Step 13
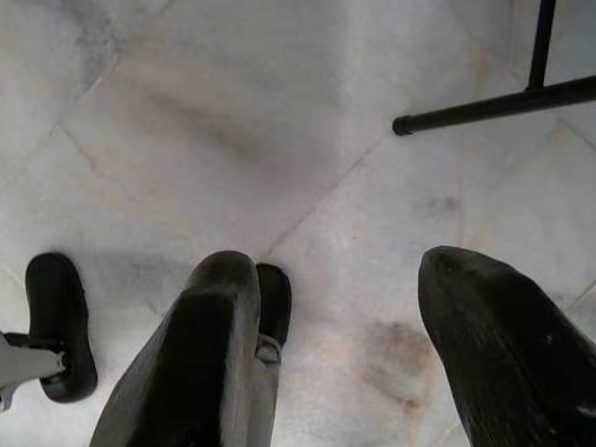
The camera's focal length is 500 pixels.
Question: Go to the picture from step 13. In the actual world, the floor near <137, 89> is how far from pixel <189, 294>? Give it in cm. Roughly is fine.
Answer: 64 centimetres

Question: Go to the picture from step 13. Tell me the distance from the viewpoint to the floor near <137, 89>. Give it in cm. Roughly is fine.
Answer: 66 centimetres

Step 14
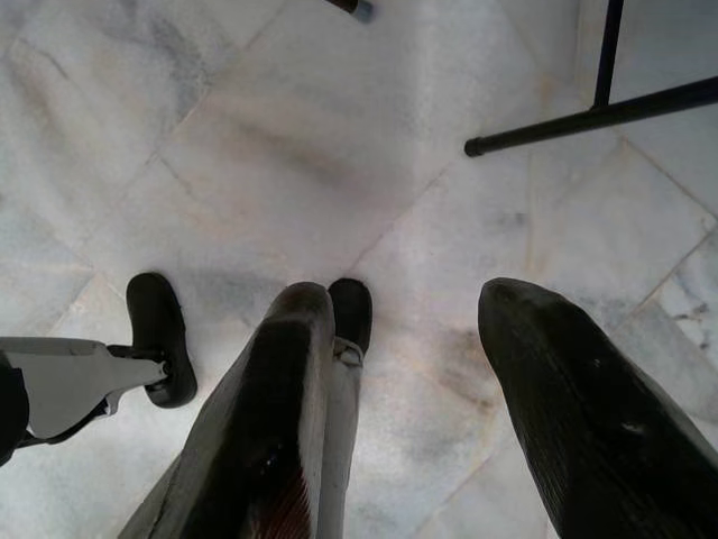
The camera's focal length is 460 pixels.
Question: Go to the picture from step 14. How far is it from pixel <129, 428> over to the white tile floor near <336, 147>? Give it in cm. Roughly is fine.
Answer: 51 centimetres

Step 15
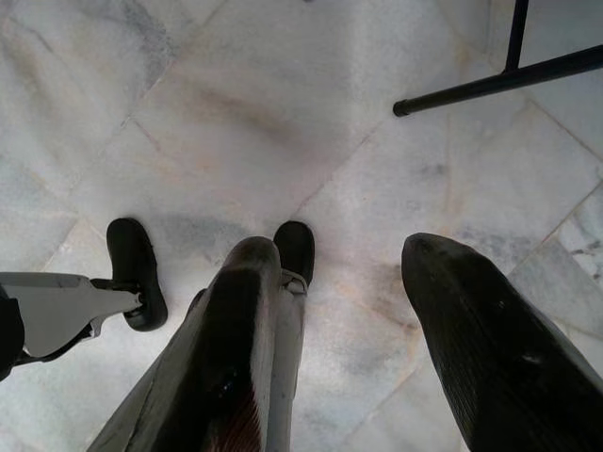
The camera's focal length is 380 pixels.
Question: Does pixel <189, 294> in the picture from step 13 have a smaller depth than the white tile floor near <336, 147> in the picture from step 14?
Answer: Yes

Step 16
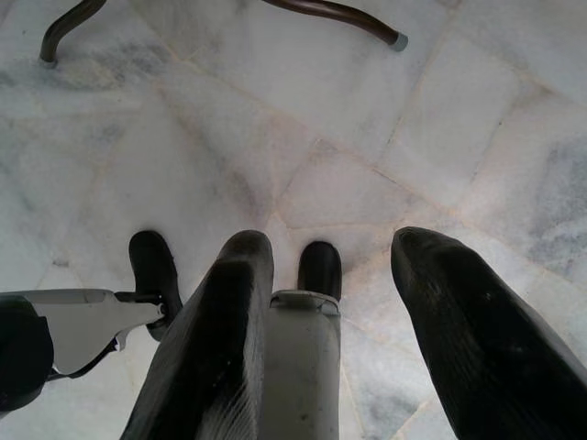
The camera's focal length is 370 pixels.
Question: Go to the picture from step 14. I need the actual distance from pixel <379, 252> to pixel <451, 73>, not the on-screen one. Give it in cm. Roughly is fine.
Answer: 27 centimetres

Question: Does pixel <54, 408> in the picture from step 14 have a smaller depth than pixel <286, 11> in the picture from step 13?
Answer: Yes

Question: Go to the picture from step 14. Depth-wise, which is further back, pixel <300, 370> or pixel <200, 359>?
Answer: Pixel <200, 359>

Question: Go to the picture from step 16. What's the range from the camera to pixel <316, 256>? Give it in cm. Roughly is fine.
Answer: 62 centimetres

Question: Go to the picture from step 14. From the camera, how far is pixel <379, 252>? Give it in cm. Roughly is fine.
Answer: 64 centimetres

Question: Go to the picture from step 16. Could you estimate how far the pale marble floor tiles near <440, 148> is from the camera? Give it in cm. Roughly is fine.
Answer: 62 centimetres

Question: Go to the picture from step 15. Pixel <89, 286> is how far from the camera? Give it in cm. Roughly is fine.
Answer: 46 centimetres

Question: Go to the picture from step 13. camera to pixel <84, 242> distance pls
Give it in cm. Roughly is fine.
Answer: 65 centimetres

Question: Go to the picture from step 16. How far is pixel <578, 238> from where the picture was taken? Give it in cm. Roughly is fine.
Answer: 60 centimetres

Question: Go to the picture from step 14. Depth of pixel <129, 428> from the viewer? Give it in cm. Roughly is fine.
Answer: 67 centimetres

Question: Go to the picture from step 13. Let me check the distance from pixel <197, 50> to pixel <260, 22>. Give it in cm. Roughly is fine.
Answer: 9 centimetres

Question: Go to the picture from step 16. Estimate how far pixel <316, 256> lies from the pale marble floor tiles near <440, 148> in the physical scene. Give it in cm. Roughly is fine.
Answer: 27 centimetres

